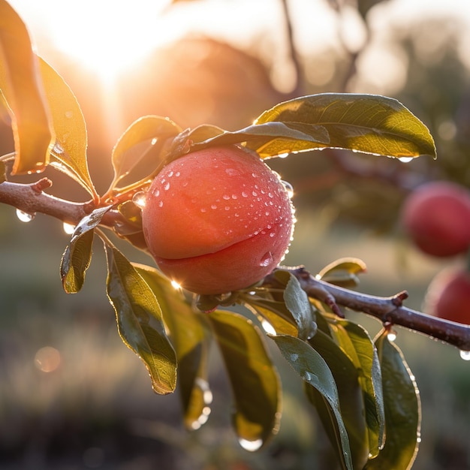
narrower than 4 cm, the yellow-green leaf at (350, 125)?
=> yes
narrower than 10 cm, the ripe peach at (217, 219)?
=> yes
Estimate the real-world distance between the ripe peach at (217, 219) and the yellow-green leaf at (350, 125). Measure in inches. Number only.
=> 2.9
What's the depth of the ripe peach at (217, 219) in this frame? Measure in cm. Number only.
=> 39.2
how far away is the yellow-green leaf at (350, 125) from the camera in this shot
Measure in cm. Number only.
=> 40.5
